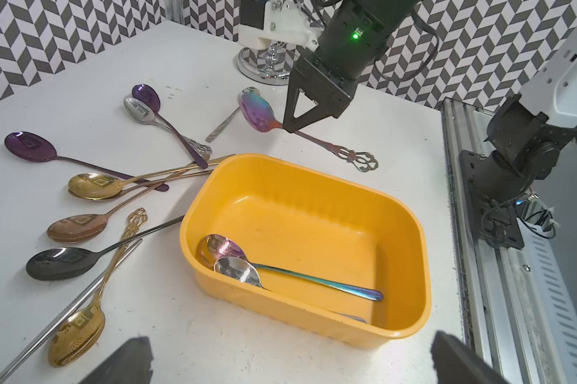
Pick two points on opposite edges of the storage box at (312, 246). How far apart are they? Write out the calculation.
Physical size ≈ 16.2 cm
Endpoints: (288, 322), (335, 177)
Apparent size = √((335 - 288)² + (322 - 177)²) = 152 px
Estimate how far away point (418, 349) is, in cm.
30.1
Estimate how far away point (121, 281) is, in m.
0.302
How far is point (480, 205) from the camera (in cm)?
44.5
